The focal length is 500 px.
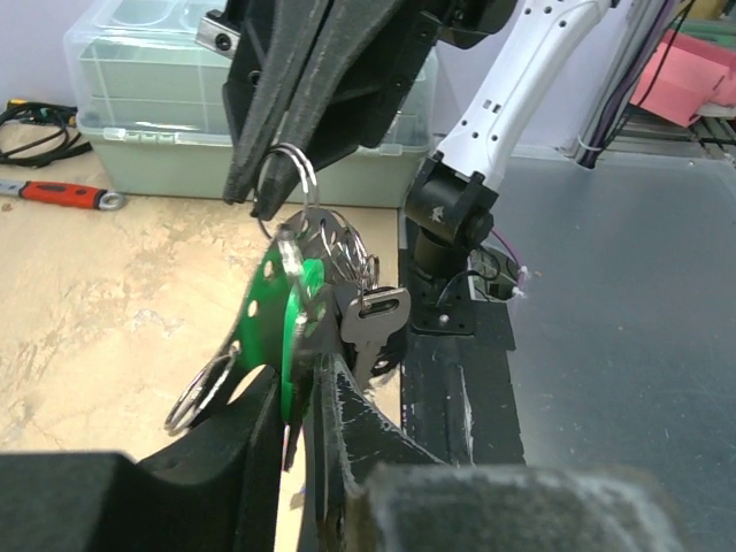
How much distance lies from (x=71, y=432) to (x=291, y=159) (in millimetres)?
438

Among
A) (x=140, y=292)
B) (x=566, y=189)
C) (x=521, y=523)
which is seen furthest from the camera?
(x=566, y=189)

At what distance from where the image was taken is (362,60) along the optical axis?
0.164m

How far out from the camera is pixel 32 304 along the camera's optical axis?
1.695 feet

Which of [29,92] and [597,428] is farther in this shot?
[29,92]

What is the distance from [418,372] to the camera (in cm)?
51.4

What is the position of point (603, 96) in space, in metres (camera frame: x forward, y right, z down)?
(0.725, 0.333, -0.256)

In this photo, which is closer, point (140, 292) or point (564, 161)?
point (140, 292)

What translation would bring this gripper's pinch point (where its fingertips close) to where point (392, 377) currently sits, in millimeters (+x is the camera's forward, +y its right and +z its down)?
(347, 42, 76)

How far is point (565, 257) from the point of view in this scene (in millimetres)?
650

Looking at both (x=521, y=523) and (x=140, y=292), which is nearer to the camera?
(x=521, y=523)

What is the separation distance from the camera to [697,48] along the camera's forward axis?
94.9 cm

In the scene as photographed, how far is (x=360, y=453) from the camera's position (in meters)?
0.077

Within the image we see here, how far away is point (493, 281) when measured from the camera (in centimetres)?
60.0

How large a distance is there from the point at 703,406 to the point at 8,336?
720mm

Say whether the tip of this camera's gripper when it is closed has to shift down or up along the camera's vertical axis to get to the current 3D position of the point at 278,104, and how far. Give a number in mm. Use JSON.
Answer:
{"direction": "up", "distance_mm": 67}

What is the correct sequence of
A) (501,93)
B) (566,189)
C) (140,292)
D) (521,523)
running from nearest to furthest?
(521,523) → (501,93) → (140,292) → (566,189)

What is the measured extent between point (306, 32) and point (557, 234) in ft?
2.028

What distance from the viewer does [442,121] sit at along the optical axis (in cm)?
79.0

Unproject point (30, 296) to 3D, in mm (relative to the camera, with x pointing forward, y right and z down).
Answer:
(524, -378, 22)

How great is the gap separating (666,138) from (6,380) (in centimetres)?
101.3

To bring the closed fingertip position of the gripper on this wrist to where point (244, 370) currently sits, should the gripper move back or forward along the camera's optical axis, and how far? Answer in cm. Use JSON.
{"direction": "back", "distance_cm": 2.7}

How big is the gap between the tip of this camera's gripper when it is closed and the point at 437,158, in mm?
386

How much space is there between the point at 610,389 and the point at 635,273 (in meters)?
0.192

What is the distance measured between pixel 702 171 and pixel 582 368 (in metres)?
0.493

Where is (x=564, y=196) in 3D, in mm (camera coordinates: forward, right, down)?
(738, 283, -116)

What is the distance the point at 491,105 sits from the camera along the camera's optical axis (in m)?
0.463
